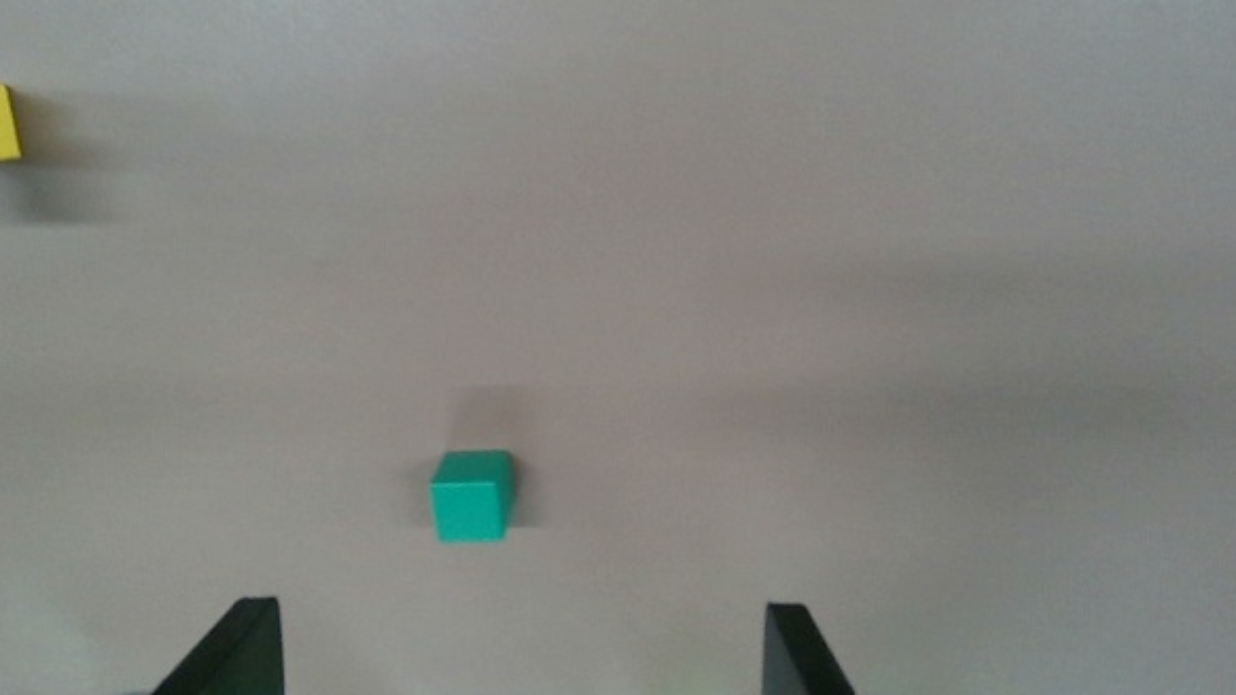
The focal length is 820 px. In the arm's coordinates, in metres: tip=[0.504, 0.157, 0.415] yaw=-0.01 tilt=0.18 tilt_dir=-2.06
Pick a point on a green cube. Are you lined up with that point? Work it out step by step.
Green cube: pixel (475, 482)
Going straight down, the gripper lands at: (615, 242)
Offset right in the picture ≈ -0.099 m
Offset up in the picture ≈ -0.165 m
Picture right, in the arm's axes = (cos(yaw), sin(yaw)) = (cos(-0.01), sin(-0.01)) = (1.000, -0.010)
Picture up, in the arm's axes = (-sin(yaw), cos(yaw)) = (0.010, 1.000)
Move = offset right · picture right + offset up · picture up = -0.099 · (1.000, -0.010) + (-0.165) · (0.010, 1.000) = (-0.101, -0.164) m
Target = tip + move = (0.504, 0.157) + (-0.101, -0.164) = (0.403, -0.007) m
Distance to move = √((-0.101)² + (-0.164)²) = 0.193 m
Lined up (within 0.02 m)? 0.193 ≥ 0.02, so no
